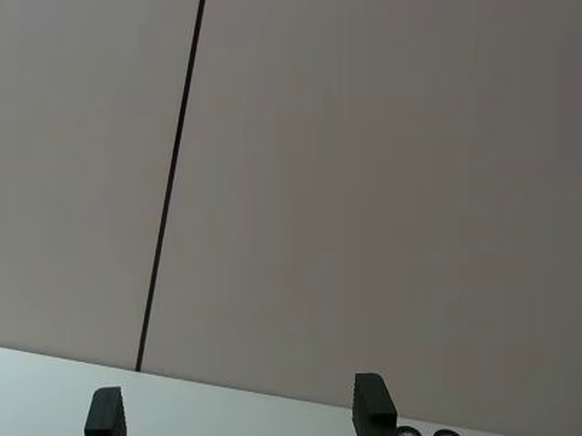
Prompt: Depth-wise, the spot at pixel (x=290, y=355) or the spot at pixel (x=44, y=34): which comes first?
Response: the spot at pixel (x=44, y=34)

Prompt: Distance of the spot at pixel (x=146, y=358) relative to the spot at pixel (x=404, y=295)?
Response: 234mm

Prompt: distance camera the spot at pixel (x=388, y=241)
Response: 477mm

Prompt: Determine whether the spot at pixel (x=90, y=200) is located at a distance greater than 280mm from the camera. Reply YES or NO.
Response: YES

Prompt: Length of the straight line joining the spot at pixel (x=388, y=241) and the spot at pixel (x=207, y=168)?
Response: 161mm

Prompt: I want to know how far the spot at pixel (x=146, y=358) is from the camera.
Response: 493mm

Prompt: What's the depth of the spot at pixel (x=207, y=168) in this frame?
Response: 444mm

